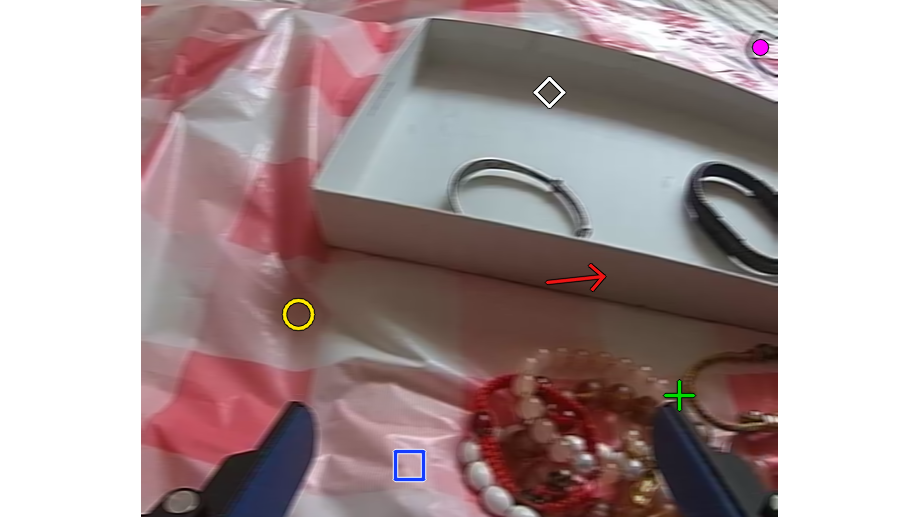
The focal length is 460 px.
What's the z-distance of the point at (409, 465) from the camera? 0.128 m.
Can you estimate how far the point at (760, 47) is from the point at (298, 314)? 0.593 m.
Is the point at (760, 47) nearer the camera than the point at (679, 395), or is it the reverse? The point at (679, 395).
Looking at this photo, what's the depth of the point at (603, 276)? 0.178 m.
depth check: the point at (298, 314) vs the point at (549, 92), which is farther The point at (549, 92).
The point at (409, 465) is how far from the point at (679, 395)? 0.106 m.
